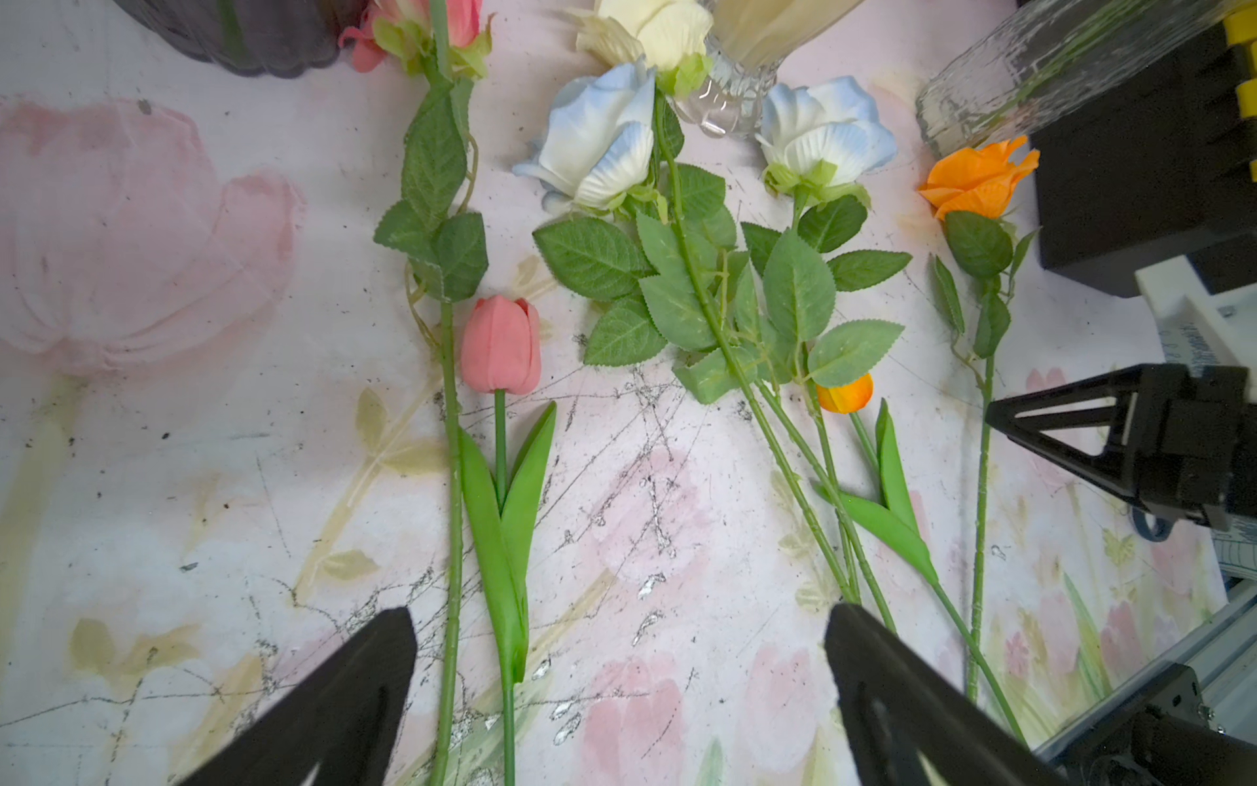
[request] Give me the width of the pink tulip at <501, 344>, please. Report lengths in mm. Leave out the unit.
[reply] 34
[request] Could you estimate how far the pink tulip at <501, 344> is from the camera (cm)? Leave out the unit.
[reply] 19
